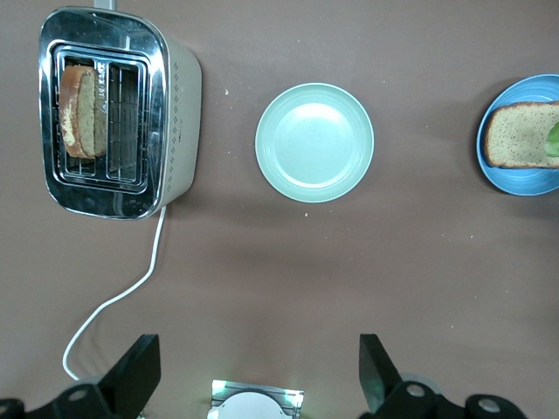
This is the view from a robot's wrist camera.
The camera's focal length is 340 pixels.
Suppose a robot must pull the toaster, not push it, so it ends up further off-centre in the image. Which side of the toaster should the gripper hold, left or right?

left

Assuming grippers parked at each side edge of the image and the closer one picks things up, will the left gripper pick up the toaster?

yes

